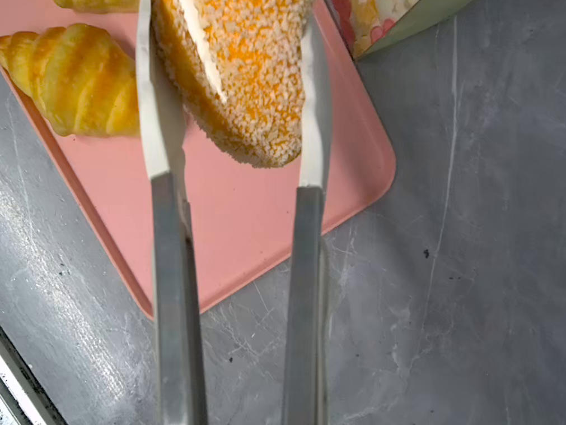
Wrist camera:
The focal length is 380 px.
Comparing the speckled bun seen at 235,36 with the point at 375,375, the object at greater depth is the point at 375,375.
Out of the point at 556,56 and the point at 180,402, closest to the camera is the point at 180,402.
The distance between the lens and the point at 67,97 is 26.8 centimetres.
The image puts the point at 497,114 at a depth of 41.7 centimetres.
